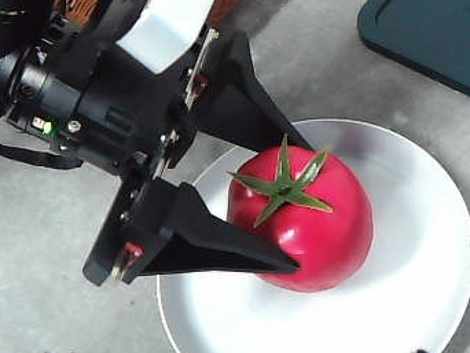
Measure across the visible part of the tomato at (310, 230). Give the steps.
Real size: about 7.8 cm
Edge pixels: (265, 150), (339, 281)
Size in pixels = sqrt((339 - 265)^2 + (281 - 150)^2) = 150 px
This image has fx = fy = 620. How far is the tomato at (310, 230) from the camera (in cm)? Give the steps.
Distance from the camera = focal length * real size / size in pixels = 620 * 7.8 / 150 = 32.2 cm
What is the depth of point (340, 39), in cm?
44.0
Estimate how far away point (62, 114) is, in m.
0.256
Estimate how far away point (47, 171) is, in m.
0.482
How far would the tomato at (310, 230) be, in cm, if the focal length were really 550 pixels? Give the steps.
Distance from the camera = focal length * real size / size in pixels = 550 * 7.8 / 150 = 28.6 cm
